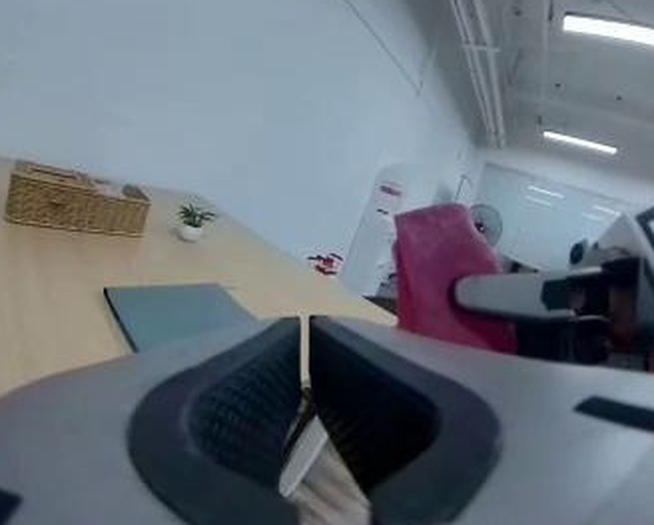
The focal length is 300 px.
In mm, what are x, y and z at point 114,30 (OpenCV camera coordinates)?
(-774, -780, 696)

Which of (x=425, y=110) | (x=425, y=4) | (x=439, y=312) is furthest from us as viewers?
(x=425, y=110)

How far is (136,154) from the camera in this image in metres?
1.016

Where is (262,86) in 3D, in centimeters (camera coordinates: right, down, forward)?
(-32.8, -88.0, 131.2)

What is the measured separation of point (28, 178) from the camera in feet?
1.299

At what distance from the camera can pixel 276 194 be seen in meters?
1.738

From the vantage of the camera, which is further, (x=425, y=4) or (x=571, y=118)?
(x=571, y=118)

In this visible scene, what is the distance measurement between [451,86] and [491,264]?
13.692 feet

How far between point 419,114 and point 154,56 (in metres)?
2.732

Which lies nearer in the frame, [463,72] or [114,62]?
[114,62]

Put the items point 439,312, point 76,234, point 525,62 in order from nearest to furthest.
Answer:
point 439,312 < point 76,234 < point 525,62

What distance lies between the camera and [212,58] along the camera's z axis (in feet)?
3.415

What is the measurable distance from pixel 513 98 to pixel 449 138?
2128mm

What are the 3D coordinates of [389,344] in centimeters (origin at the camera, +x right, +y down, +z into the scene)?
(1.9, 2.5, 9.6)

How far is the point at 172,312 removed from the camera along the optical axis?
44.9cm

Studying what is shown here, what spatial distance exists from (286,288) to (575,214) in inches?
226.47

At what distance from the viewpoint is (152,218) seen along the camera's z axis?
794 mm

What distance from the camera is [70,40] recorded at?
0.609 metres

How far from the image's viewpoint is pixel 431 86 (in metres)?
2.876

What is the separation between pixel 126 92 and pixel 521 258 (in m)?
5.852

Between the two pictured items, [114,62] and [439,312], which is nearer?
[439,312]

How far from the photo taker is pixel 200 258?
0.694 metres

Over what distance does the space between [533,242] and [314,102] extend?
4923 mm
